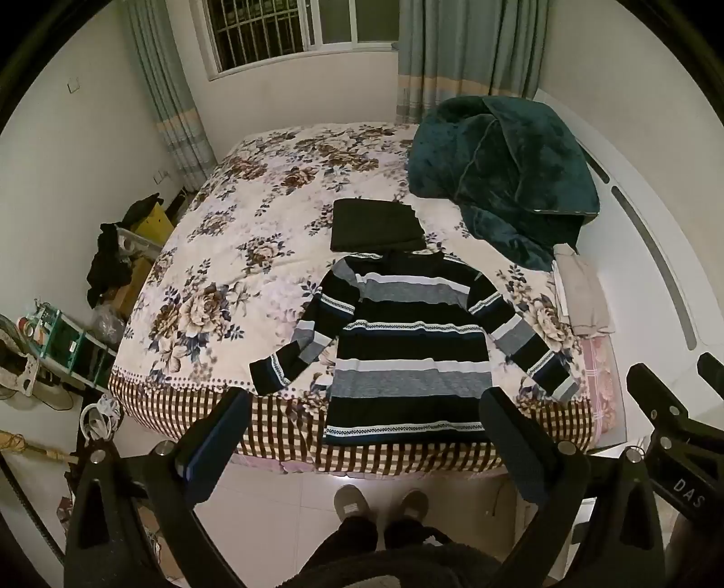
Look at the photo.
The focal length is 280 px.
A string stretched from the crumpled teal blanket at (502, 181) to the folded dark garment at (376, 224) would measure 19.7 inches.
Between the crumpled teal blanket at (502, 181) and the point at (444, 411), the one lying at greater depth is the crumpled teal blanket at (502, 181).
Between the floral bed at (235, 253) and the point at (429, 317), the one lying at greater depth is the floral bed at (235, 253).
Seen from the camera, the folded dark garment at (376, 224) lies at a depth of 35.6 inches.
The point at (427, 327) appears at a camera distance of 27.9 inches.
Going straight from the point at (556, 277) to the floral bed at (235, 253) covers 43.1 inches.
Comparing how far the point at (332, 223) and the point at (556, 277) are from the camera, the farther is the point at (332, 223).
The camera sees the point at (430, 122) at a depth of 37.0 inches.
